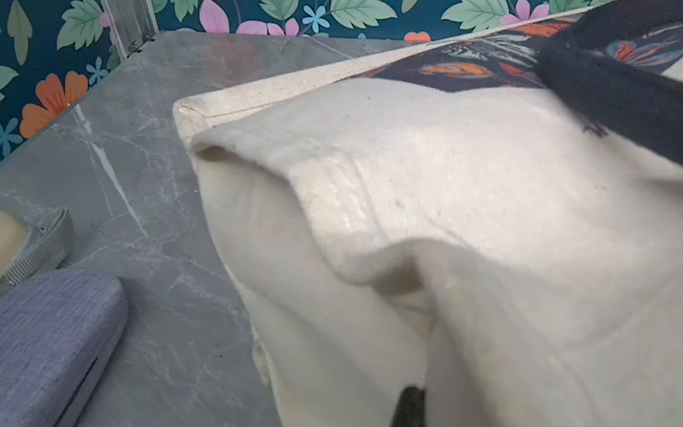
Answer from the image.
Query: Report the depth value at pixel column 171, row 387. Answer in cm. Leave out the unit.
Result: 27.8
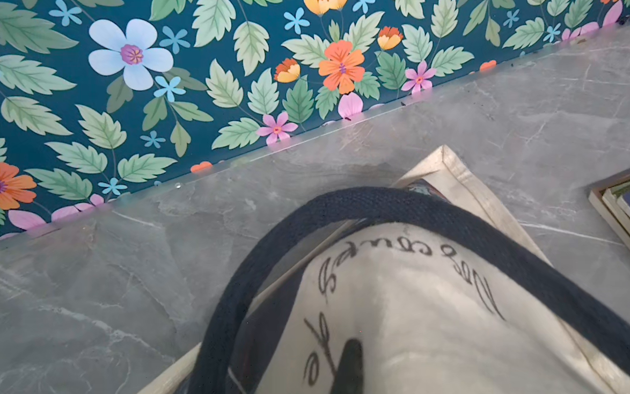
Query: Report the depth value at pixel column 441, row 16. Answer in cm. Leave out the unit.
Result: 48.8
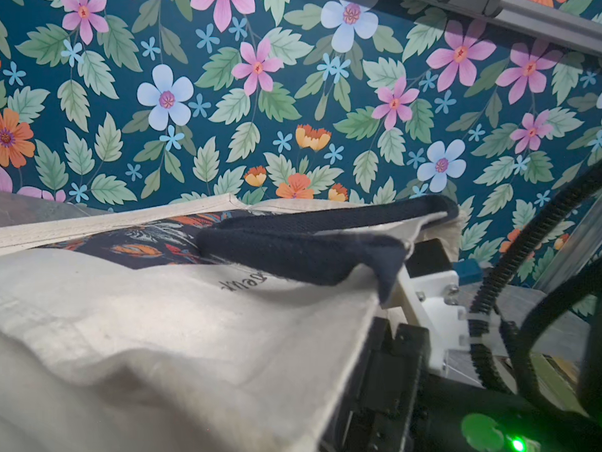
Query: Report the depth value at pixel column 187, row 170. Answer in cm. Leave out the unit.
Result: 56.8
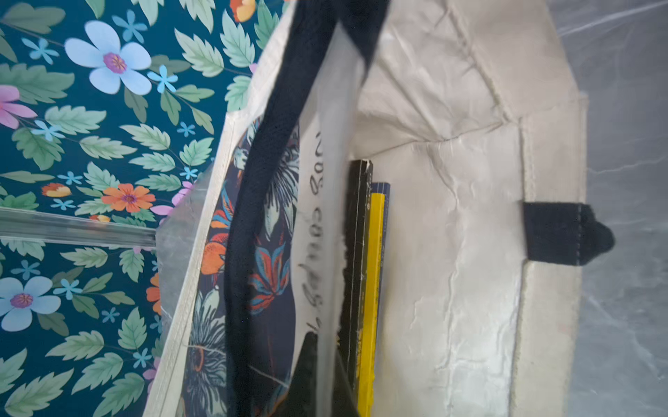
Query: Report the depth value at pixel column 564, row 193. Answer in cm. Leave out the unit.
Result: 16.4
